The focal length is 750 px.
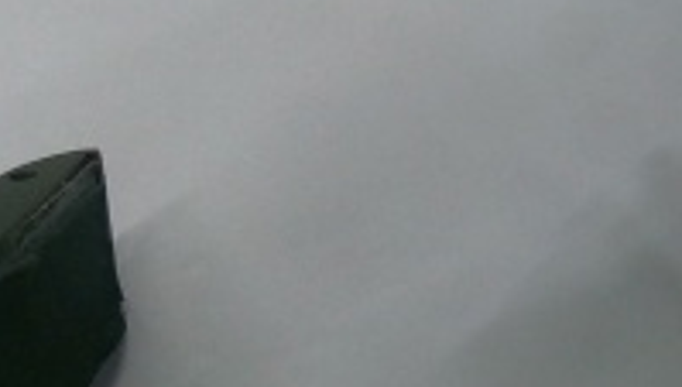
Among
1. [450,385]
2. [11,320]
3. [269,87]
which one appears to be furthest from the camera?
[269,87]

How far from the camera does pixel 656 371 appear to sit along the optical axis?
3.87 inches

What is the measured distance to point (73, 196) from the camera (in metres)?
0.082

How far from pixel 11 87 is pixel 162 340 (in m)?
0.049

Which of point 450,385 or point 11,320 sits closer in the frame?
point 11,320

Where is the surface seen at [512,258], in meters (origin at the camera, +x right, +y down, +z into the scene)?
(0.025, 0.009, 0.105)

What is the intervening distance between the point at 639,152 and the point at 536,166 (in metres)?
0.016

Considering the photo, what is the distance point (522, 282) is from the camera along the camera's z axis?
10.4cm

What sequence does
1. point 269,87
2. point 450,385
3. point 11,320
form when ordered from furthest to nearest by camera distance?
point 269,87 → point 450,385 → point 11,320

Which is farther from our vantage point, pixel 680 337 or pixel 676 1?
pixel 676 1

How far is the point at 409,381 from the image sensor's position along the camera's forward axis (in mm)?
98

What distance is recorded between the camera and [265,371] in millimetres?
99

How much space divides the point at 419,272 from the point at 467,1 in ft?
0.161

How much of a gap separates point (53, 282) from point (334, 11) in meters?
0.068

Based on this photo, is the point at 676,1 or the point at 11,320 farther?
the point at 676,1

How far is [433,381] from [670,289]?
0.037m

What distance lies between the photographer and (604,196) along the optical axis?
0.109 metres

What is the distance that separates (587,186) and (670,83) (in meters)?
0.025

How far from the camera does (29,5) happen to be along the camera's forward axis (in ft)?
0.409

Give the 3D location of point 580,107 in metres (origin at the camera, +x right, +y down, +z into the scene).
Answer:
(0.038, -0.013, 0.116)

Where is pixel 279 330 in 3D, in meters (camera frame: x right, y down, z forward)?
(-0.008, 0.019, 0.101)

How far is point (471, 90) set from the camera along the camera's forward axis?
0.385ft

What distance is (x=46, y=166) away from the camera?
0.086 metres
